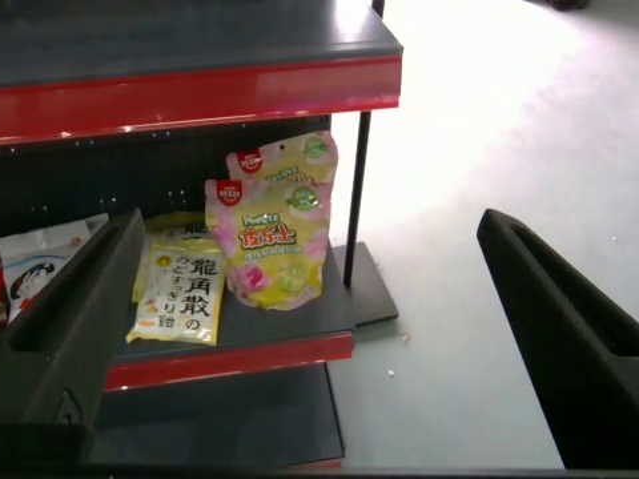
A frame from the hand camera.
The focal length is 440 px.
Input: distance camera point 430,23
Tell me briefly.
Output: 243.4 cm.
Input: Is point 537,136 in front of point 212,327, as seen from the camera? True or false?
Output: False.
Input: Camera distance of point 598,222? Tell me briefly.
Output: Approximately 158.8 cm.
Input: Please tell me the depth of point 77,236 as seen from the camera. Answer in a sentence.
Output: It's 69.8 cm away.
